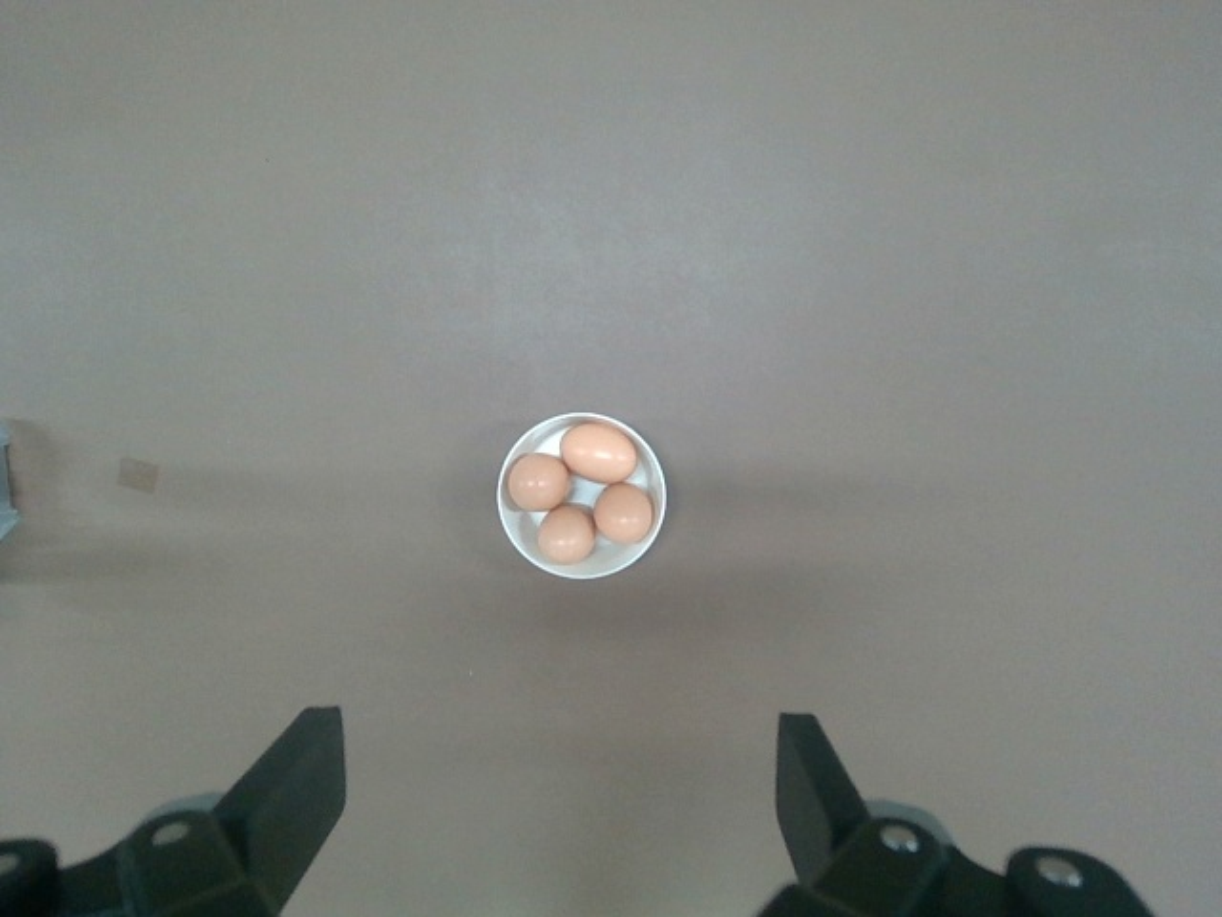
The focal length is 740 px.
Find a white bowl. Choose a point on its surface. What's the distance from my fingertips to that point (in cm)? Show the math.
Where the fingertips would meet: at (567, 730), depth ≈ 16.4 cm
White bowl: at (608, 558), depth ≈ 53.8 cm
Forward = object depth − fingertip depth = 53.8 − 16.4 = 37.4 cm
Right of the fingertips ≈ 0.5 cm
Down from the fingertips ≈ 1.1 cm
Distance = √(forward² + right² + down²) = √(37.4² + 0.5² + 1.1²) = 37.4 cm
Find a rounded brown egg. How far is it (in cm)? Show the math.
Location: (625, 507)
Edges: (623, 484), (623, 543)
Apparent size = 543 − 484 = 59 px
Actual size ≈ 4.3 cm
Depth = focal length × actual size ÷ apparent size = 740 × 4.3 ÷ 59 = 53.9 cm
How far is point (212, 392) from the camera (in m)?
0.565
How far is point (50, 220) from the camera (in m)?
0.549
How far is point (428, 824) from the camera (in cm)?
61.2
